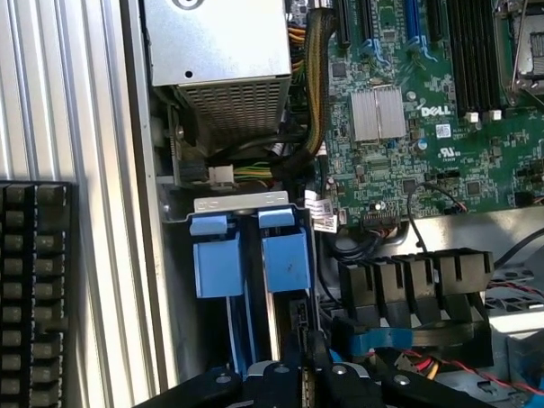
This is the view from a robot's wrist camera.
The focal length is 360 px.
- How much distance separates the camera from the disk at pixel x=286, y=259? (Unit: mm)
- 166 millimetres
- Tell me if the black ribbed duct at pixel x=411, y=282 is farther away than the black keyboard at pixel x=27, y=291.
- No
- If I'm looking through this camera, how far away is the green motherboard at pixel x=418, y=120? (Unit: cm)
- 30.4 centimetres
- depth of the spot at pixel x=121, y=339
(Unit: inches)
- 12.8 inches
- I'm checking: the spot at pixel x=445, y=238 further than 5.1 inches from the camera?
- Yes
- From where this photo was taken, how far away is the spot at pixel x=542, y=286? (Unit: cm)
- 26.5 centimetres
